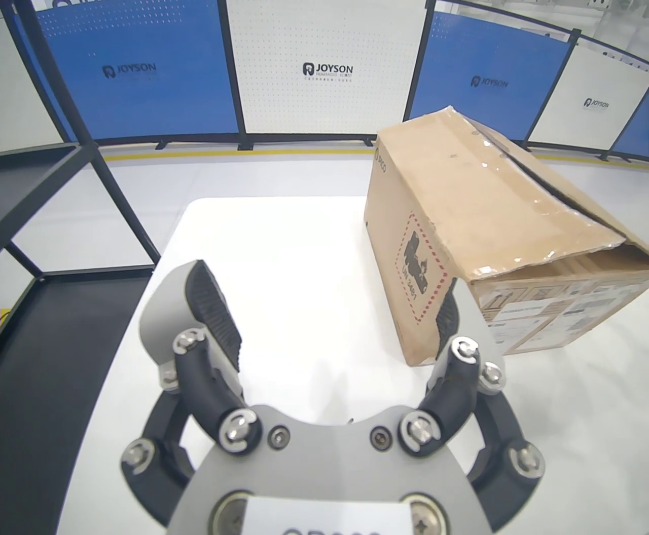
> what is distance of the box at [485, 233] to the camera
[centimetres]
19.7 centimetres.
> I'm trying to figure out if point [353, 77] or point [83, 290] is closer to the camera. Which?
Point [83, 290] is closest.
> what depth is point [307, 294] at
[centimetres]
Estimated at 36.0 centimetres.
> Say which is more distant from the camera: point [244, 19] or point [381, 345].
Point [244, 19] lies farther out.
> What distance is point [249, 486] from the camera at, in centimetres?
The depth is 4.9 centimetres.
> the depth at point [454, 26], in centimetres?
I'd estimate 170.5 centimetres.
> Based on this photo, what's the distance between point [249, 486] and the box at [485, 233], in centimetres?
22.1 centimetres or so.
